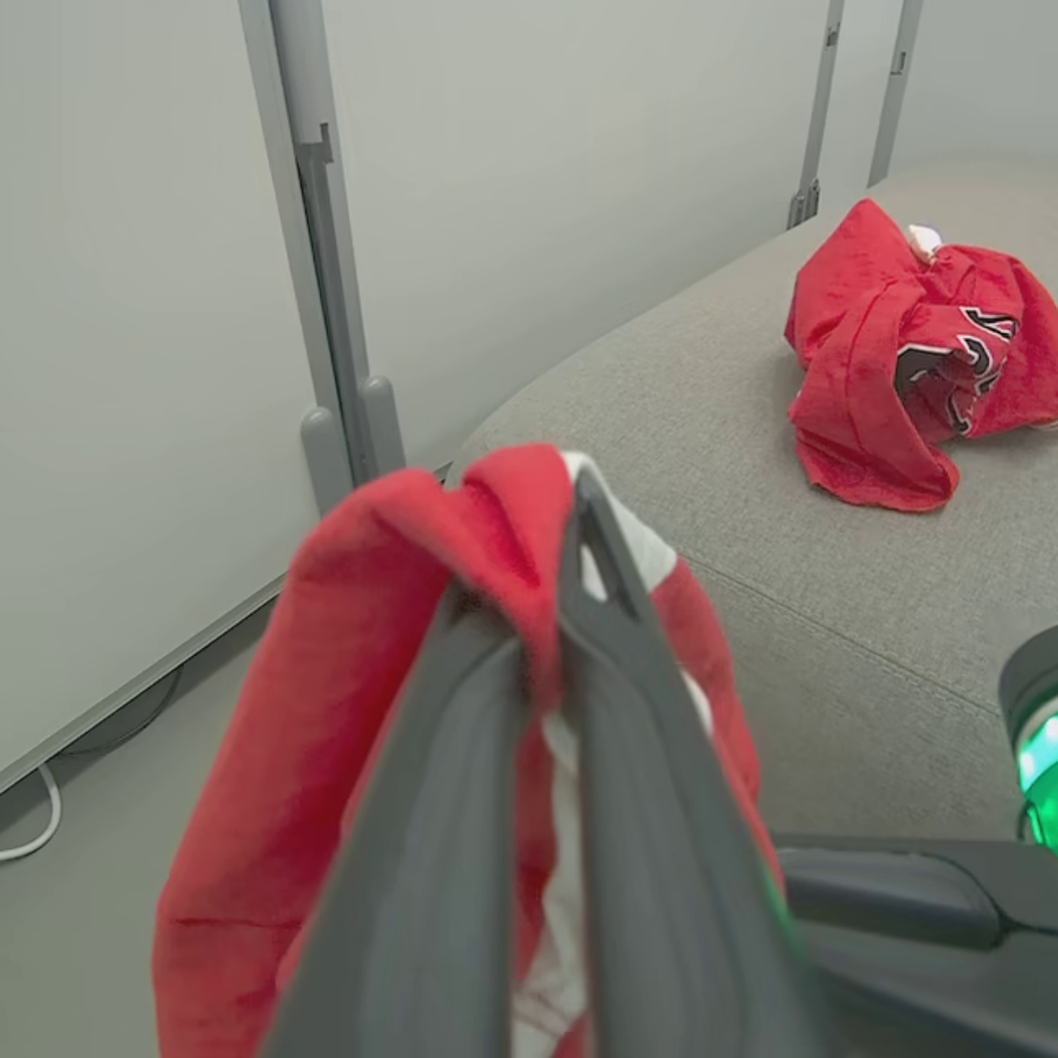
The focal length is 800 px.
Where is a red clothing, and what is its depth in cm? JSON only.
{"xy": [925, 338], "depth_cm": 43.8}
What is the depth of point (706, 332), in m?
0.666
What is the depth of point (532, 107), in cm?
90.0
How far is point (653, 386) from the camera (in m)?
0.598
